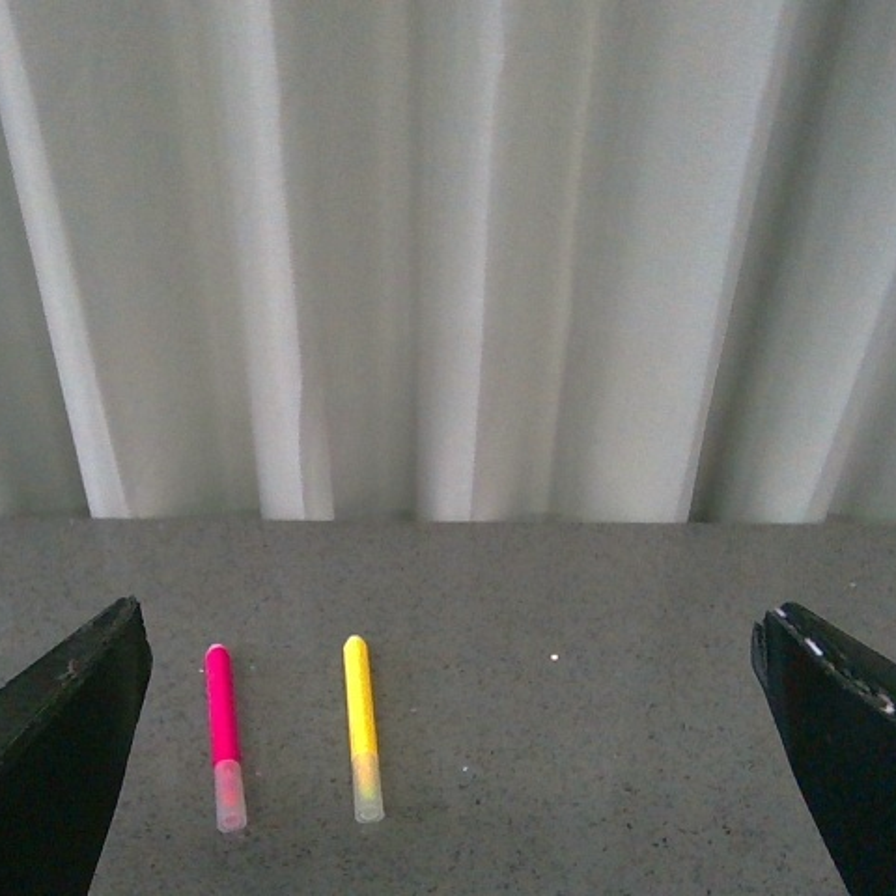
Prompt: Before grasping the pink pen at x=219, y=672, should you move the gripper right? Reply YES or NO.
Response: NO.

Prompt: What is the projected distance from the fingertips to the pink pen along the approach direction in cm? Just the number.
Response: 27

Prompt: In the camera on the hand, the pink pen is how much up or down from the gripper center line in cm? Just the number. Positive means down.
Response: +29

